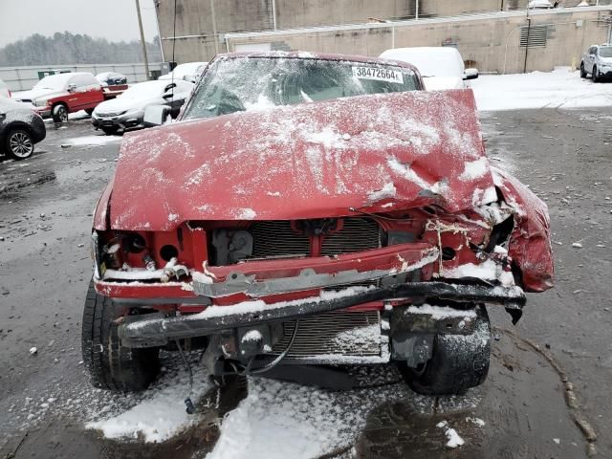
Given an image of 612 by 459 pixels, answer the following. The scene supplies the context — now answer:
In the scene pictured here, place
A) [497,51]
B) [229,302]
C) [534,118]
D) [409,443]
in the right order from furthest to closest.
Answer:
[497,51]
[534,118]
[409,443]
[229,302]

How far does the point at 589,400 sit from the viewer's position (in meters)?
2.56

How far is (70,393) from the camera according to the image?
277cm

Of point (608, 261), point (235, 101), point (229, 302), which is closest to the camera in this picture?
point (229, 302)

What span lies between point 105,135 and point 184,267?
1289cm

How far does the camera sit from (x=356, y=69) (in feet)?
12.2

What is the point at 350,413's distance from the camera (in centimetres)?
250

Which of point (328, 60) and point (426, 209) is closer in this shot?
point (426, 209)

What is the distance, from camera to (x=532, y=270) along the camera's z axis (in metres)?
2.35

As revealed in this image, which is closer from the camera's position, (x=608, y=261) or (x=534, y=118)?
(x=608, y=261)

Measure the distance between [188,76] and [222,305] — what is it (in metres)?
18.5

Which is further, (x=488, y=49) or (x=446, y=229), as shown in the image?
(x=488, y=49)

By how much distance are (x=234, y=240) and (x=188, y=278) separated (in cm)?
27

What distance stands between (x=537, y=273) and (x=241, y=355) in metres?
1.59

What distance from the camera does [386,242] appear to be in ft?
7.18

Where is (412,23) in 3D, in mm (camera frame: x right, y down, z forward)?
(6313, -12201, 26469)

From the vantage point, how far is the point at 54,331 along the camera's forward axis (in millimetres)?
3461

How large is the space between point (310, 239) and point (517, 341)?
6.26 feet

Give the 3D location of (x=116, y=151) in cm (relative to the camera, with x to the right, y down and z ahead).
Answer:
(-456, -187, 1073)

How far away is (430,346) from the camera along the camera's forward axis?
2271 millimetres

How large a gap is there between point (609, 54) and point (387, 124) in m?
21.8

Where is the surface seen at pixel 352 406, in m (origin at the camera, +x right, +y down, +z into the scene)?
(0.26, 1.01, 2.55)

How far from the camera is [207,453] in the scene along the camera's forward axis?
88.0 inches
